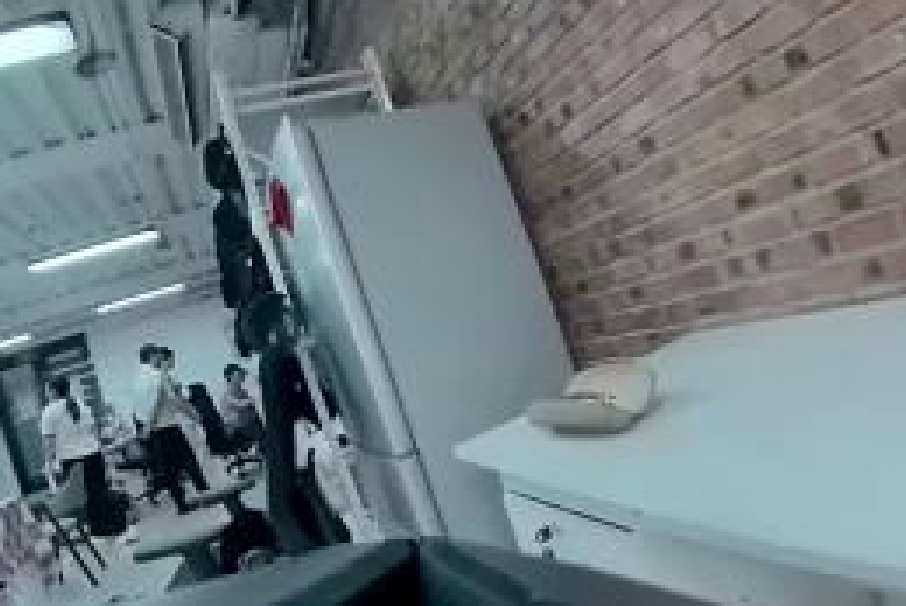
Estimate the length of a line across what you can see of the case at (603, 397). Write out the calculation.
Real span ≈ 12.9 cm
Opposite edges: (554, 397), (655, 397)
Span in the image = 655 - 554 = 101 px
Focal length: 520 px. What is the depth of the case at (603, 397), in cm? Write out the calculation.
Depth = focal length * real span / span in the image = 520 * 12.9 / 101 = 66.4 cm
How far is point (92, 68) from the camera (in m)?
1.984
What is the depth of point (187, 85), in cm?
264.6
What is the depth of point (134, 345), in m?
3.562
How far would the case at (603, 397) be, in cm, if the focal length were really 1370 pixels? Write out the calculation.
Depth = focal length * real span / span in the image = 1370 * 12.9 / 101 = 175.0 cm
